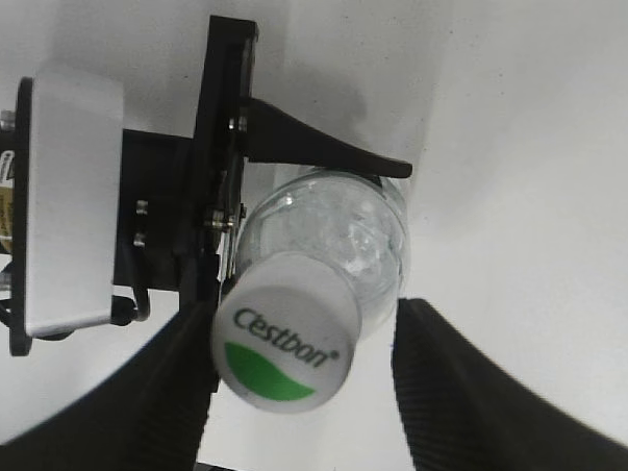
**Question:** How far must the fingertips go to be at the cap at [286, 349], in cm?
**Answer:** 1.4

